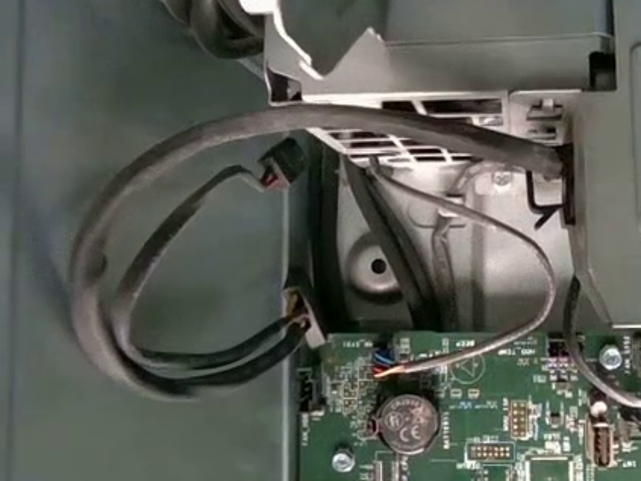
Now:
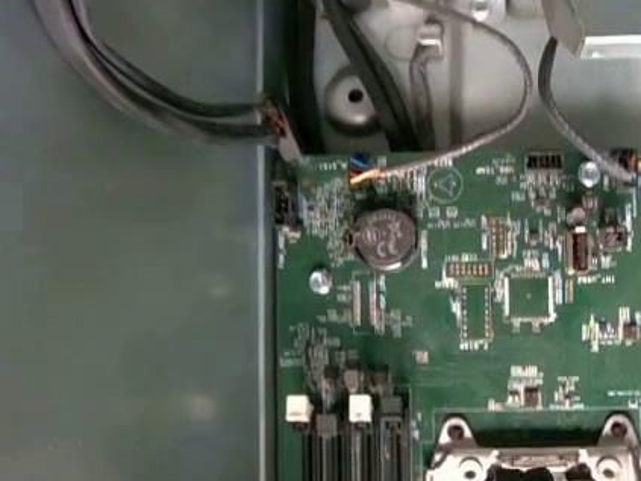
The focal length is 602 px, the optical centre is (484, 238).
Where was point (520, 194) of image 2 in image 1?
[541, 377]
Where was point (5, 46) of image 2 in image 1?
[52, 400]
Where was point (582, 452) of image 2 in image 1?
out of view
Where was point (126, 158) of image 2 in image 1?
[160, 429]
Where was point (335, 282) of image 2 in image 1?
[358, 462]
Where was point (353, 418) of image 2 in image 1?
out of view
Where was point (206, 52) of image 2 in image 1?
[235, 273]
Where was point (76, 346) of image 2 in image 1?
out of view
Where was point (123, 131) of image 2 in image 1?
[158, 404]
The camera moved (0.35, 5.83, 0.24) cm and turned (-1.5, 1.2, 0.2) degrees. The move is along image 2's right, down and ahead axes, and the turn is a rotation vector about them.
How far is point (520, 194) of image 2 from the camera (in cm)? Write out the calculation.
Same point in image 1: (541, 377)
Lens distortion: small
With the camera's turn undone = (541, 377) rotated by (1.5, -1.2, -0.2) degrees = (528, 360)
Parallax in y = 360 − 194 = 166 px
Pixels from centre = 360 − 238 = 122 px
Depth = (focal length × move down − pixels from centre × move ahead) ÷ parallax = (602 × 5.83 − 122 × 0.24) ÷ 166 = (3509.66 − 29.28) ÷ 166 = 3480.38 ÷ 166 = 21.0 cm
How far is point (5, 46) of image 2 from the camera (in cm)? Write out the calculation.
Same point in image 1: (52, 400)
Lens distortion: too large to triangulate
Estimated depth ≈ 10.0 cm
